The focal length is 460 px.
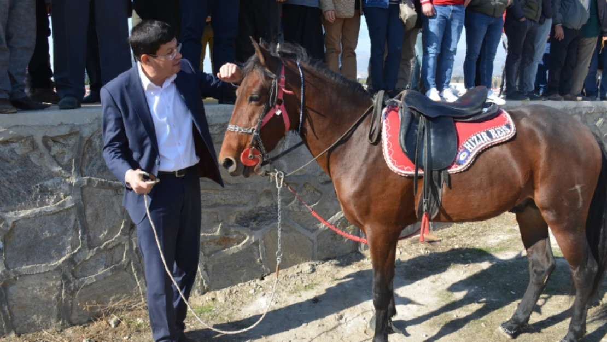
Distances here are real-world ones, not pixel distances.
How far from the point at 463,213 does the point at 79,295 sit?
278 cm

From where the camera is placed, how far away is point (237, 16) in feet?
13.6

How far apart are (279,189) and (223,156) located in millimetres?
442

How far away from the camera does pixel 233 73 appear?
284 centimetres

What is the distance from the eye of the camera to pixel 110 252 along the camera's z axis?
3412 mm

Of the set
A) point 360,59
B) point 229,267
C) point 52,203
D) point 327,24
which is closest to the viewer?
point 52,203

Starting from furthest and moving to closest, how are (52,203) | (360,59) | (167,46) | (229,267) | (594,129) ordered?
1. (360,59)
2. (594,129)
3. (229,267)
4. (52,203)
5. (167,46)

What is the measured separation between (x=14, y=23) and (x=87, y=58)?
36.8 inches

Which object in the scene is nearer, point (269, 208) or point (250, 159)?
point (250, 159)

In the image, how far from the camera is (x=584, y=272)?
3.13 meters

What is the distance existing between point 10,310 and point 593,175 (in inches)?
157

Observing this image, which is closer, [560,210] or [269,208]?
[560,210]

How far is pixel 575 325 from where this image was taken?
3.23m

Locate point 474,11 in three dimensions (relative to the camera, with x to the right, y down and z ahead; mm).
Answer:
(2091, -1948, 5555)

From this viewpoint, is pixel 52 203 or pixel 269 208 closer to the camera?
pixel 52 203

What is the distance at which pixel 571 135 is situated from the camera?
2.95 m

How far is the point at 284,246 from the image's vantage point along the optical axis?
13.9ft

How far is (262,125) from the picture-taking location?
265cm

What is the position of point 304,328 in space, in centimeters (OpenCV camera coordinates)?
(1, 121, 352)

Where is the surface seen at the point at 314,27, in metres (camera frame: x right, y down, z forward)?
(0.12, -1.54, 4.89)

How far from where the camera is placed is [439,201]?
2893 mm

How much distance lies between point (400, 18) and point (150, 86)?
330 cm

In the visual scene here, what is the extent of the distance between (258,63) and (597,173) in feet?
7.61
